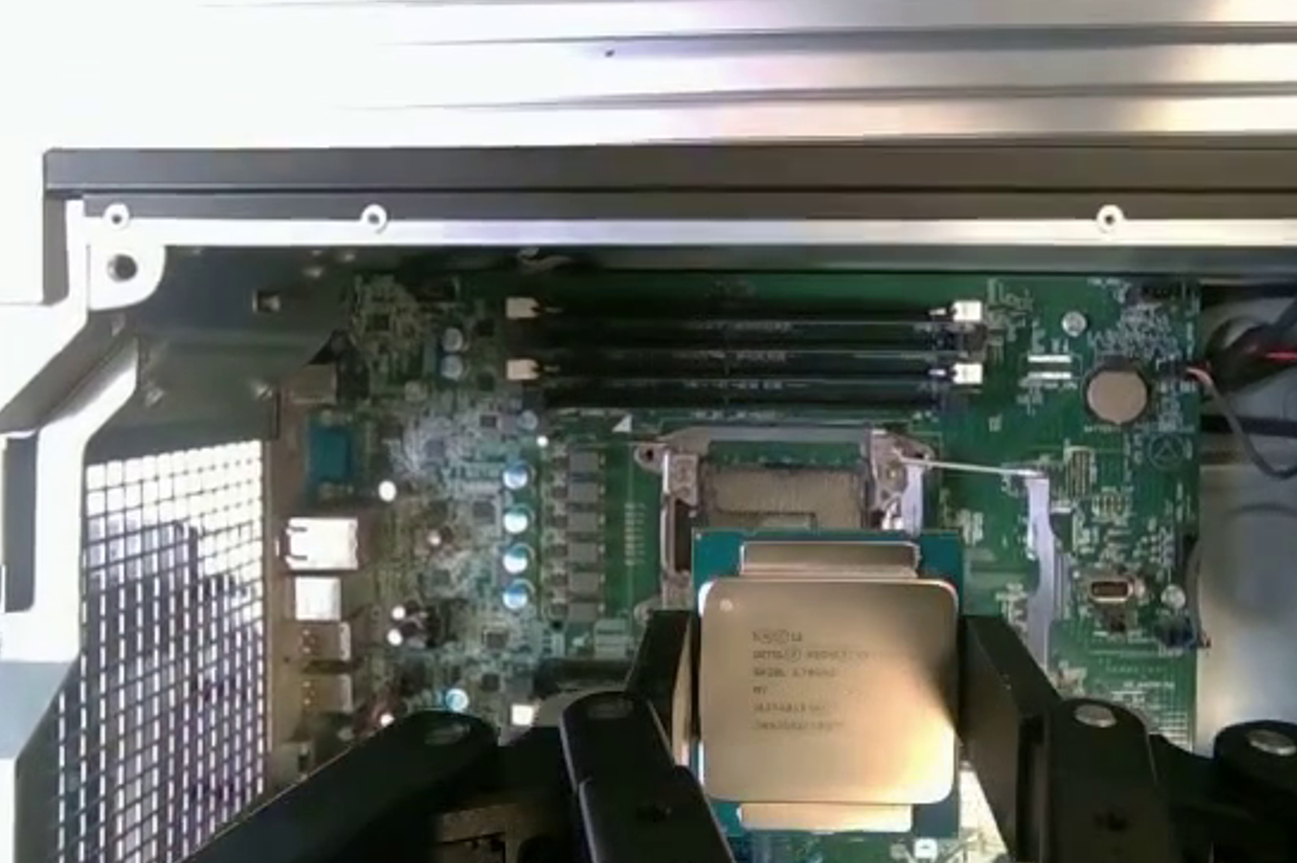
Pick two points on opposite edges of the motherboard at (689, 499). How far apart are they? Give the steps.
Actual size ≈ 30.3 cm
Edge pixels: (303, 496), (1194, 504)
Size in pixels = √((1194 − 303)² + (504 − 496)²) = 891 px
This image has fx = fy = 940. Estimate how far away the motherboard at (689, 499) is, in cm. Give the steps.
Distance = focal length × actual size / size in pixels = 940 × 30.3 / 891 = 32.0 cm
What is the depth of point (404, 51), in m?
0.352
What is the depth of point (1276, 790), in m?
0.092
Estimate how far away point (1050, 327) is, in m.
0.322
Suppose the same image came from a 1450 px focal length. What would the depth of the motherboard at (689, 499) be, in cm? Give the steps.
Distance = focal length × actual size / size in pixels = 1450 × 30.3 / 891 = 49.3 cm
